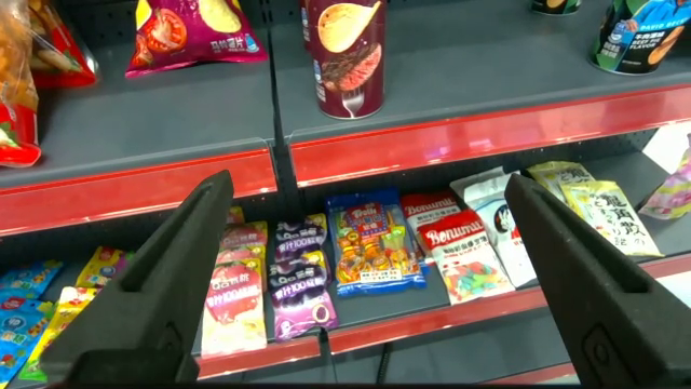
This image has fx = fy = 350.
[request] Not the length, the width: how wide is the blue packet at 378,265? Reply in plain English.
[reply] To fit around the blue packet at 378,265, the fingers should spread 15.2 centimetres.
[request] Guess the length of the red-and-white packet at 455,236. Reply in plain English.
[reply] Judging from the image, the red-and-white packet at 455,236 is about 16.4 centimetres long.
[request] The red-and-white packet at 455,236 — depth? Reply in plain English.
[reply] The red-and-white packet at 455,236 is at a depth of 67.8 centimetres.
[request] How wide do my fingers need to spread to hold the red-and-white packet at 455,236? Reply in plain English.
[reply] From the image, the width of the red-and-white packet at 455,236 is estimated at 10.9 centimetres.
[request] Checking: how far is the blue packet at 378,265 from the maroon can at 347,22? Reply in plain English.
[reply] distance from the blue packet at 378,265 to the maroon can at 347,22 is roughly 46.5 centimetres
